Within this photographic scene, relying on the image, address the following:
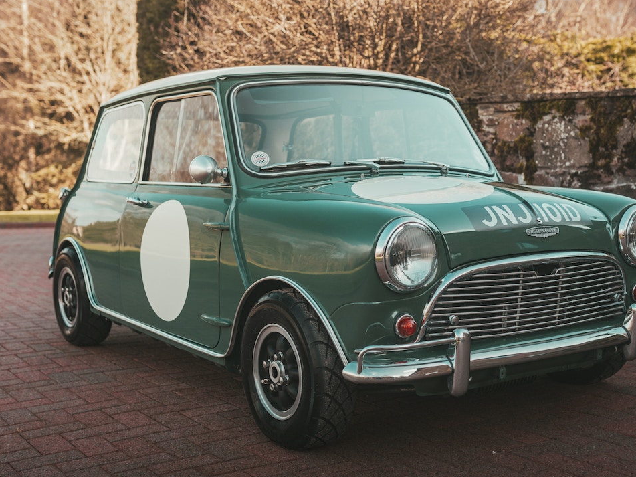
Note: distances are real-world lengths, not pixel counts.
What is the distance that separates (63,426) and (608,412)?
8.78ft

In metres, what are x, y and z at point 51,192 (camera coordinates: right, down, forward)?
(-9.05, -1.57, 28.21)

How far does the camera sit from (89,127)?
26.5 m

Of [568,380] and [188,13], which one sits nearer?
[568,380]

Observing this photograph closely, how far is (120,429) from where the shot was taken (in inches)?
155

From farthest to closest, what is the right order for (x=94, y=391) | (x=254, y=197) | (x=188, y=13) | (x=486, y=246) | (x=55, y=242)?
(x=188, y=13) → (x=55, y=242) → (x=94, y=391) → (x=254, y=197) → (x=486, y=246)

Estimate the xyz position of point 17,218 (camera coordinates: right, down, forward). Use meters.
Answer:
(-7.45, -0.50, 20.58)

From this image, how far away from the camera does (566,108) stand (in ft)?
22.0

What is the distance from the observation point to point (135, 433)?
388 centimetres

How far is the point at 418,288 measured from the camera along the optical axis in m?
3.16

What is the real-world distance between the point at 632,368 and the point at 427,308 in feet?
7.55

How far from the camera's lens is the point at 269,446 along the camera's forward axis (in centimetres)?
366

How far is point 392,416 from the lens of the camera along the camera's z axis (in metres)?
4.07

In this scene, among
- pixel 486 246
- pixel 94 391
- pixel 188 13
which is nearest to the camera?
pixel 486 246

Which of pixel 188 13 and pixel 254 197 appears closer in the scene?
pixel 254 197

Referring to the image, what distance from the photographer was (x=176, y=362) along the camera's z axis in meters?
5.32

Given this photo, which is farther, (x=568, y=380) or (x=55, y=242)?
(x=55, y=242)

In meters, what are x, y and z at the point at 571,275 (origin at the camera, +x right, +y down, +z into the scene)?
(1.11, 0.16, 3.55)

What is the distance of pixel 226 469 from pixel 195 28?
11.2 meters

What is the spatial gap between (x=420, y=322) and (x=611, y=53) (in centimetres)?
1059

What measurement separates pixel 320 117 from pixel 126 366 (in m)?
2.14

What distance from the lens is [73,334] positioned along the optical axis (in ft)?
19.0

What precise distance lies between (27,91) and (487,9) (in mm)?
20999
